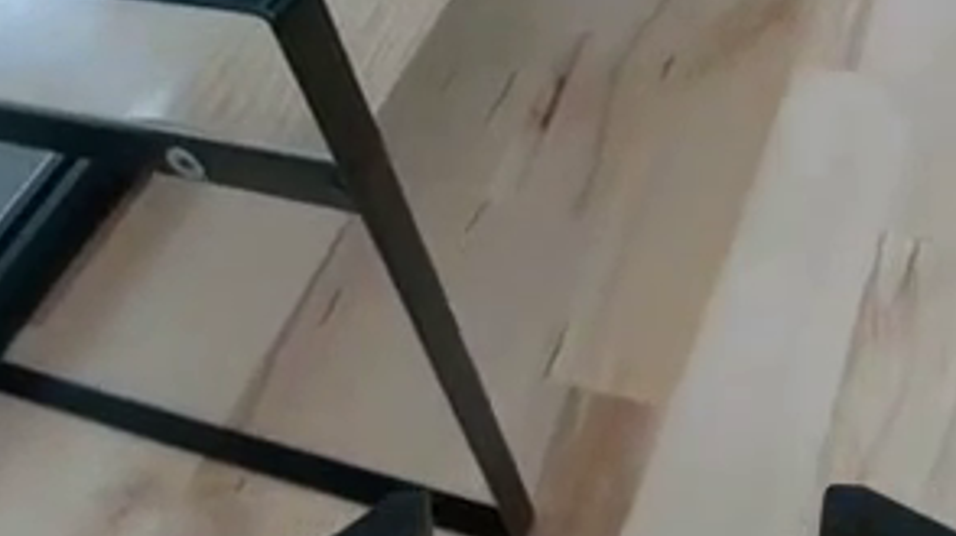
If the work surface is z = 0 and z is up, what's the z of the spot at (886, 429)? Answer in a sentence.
Measured up from the work surface, the spot at (886, 429) is at 0.0 cm.

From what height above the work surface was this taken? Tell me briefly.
The camera is 26.2 cm above the work surface.

